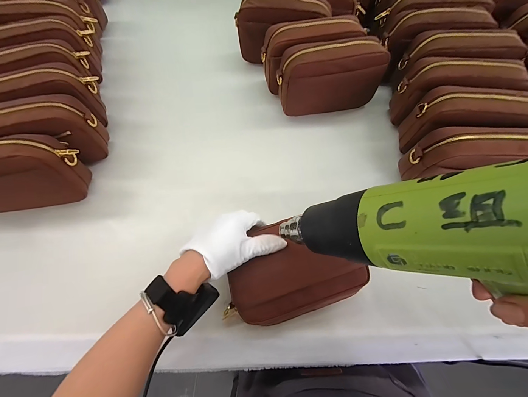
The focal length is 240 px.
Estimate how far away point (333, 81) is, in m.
0.447
